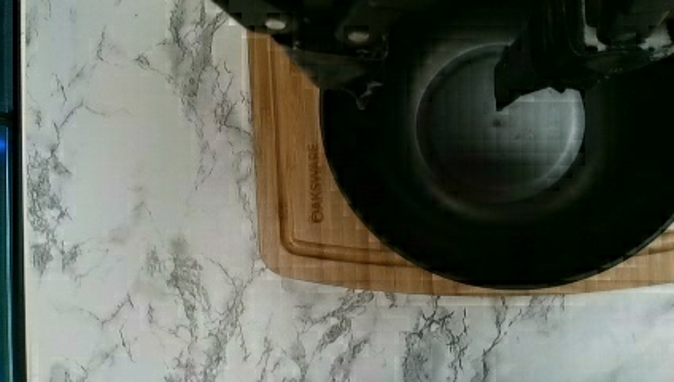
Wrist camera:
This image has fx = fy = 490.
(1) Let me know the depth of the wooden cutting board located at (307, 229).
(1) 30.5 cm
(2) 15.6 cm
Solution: 1
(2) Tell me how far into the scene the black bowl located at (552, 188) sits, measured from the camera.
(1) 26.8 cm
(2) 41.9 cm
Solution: 1
